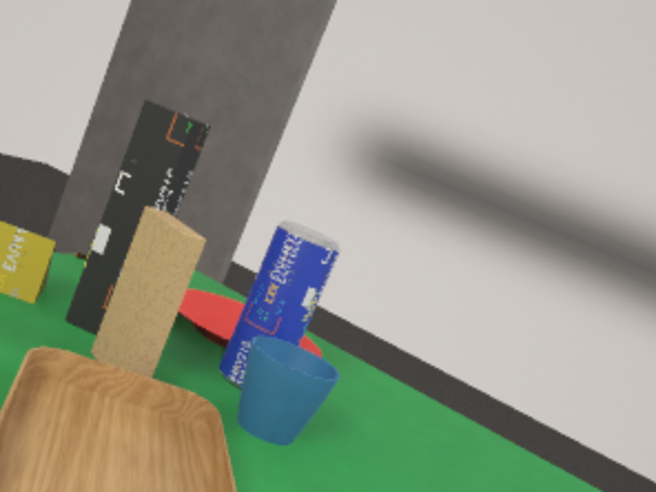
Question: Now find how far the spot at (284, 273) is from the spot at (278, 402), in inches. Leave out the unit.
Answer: 4.5

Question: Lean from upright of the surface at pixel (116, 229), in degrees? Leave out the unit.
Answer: 0

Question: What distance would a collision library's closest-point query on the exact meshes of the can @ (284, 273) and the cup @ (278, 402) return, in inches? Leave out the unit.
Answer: 1.0

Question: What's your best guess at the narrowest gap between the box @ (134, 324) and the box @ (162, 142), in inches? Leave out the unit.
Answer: 1.1

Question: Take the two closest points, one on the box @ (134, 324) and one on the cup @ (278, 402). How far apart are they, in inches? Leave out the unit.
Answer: 2.2

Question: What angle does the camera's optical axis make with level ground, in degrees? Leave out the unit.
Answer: 6

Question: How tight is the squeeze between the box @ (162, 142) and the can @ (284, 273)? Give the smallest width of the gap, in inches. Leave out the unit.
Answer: 3.1

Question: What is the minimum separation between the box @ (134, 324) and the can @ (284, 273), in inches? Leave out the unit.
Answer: 3.6

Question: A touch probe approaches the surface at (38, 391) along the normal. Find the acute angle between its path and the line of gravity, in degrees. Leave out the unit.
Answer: 0

